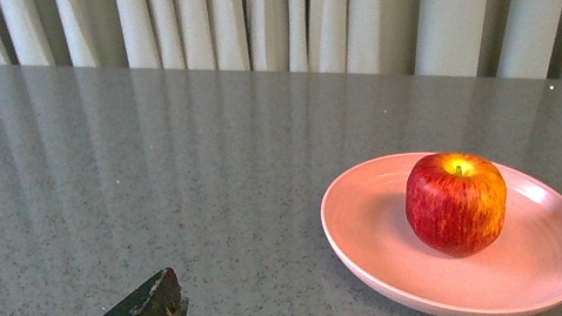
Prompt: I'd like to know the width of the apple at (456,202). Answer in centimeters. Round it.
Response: 7cm

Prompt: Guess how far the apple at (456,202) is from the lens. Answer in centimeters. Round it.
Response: 30cm

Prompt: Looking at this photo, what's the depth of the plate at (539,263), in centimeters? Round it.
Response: 33cm

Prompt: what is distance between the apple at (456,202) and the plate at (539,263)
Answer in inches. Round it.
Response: 3in

